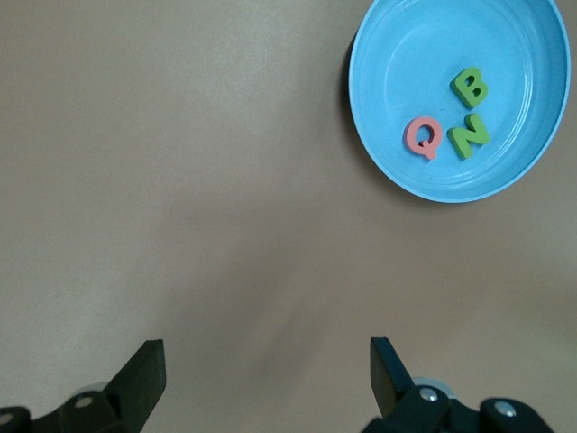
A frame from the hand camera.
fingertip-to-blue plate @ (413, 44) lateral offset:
0.12 m right
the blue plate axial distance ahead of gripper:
0.15 m
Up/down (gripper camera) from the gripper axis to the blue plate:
up
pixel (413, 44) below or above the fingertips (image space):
above
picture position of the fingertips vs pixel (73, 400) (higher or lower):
higher
